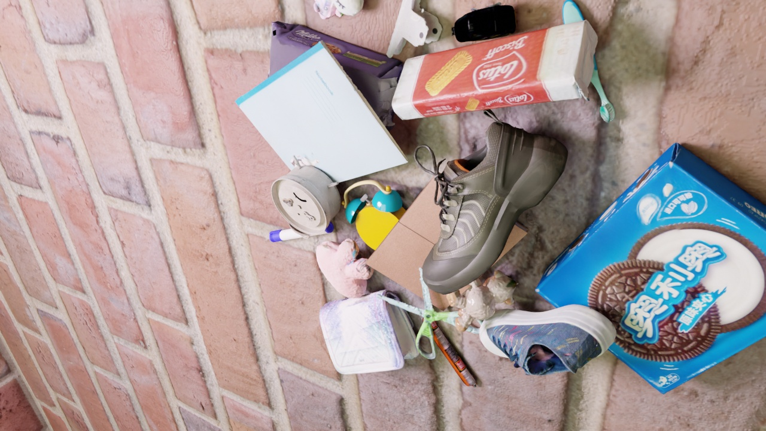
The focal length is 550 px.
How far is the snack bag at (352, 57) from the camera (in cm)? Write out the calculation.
Edges: (270, 47), (394, 93)
Real size across the view ≈ 17.6 cm
Apparent size = √((394 - 270)² + (93 - 47)²) = 132 px
Depth = focal length · real size / apparent size = 550 · 17.6 / 132 = 73.3 cm
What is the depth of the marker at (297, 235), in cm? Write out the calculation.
Edges: (268, 237), (334, 228)
Real size across the view ≈ 11.2 cm
Apparent size = √((334 - 268)² + (237 - 228)²) = 67 px
Depth = focal length · real size / apparent size = 550 · 11.2 / 67 = 91.9 cm
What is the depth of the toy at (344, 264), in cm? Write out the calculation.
Edges: (326, 241), (362, 296)
Real size across the view ≈ 10.6 cm
Apparent size = √((362 - 326)² + (296 - 241)²) = 66 px
Depth = focal length · real size / apparent size = 550 · 10.6 / 66 = 88.3 cm
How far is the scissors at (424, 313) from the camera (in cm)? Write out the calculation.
Edges: (420, 268), (466, 331)
Real size across the view ≈ 11.8 cm
Apparent size = √((466 - 420)² + (331 - 268)²) = 78 px
Depth = focal length · real size / apparent size = 550 · 11.8 / 78 = 83.2 cm
